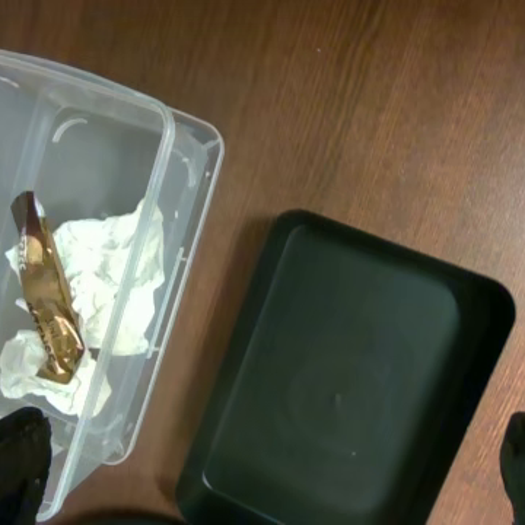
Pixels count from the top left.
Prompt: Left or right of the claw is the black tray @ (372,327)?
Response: right

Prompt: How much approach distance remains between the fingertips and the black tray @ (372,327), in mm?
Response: 255 millimetres

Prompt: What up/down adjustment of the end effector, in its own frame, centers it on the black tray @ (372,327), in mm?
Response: down 136 millimetres

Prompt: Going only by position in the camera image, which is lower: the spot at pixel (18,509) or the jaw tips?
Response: the spot at pixel (18,509)

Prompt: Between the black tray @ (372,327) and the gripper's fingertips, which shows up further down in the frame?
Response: the gripper's fingertips

